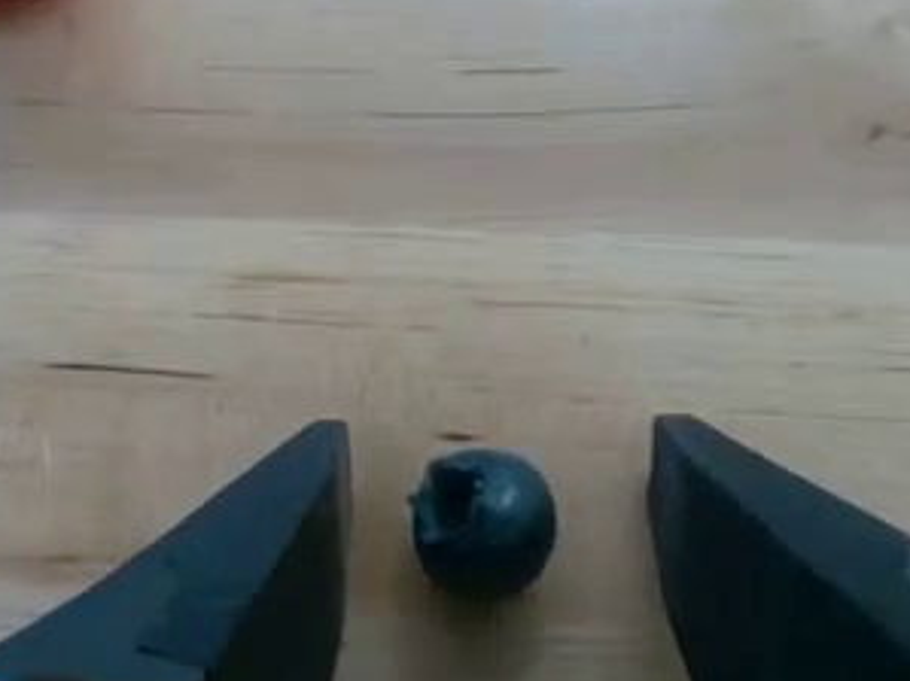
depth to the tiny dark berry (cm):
10
